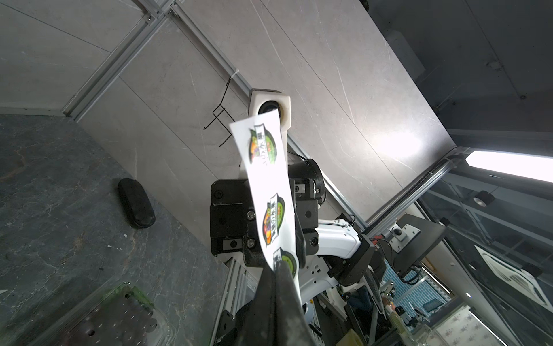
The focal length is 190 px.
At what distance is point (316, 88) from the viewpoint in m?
0.691

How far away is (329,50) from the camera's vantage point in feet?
2.203

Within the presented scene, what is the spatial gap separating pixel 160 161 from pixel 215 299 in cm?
48.0

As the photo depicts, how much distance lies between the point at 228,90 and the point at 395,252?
32.50 inches

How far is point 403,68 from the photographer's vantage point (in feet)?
2.259

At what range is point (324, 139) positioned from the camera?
0.722 m

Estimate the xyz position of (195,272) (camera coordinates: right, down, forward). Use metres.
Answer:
(-0.244, 0.304, 0.586)

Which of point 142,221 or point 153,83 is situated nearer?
point 142,221

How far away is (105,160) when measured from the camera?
60.2cm

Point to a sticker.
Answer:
[289,261]

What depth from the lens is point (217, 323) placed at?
1.739 feet

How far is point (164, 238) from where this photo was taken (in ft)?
1.894

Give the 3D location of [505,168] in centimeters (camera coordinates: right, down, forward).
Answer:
(65.6, 0.9, 55.2)

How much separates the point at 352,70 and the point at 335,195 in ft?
1.404

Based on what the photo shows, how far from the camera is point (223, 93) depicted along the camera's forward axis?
68.2 cm

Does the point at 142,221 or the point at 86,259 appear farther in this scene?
the point at 142,221

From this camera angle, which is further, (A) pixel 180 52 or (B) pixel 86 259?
(A) pixel 180 52

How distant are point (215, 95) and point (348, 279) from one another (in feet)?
2.133
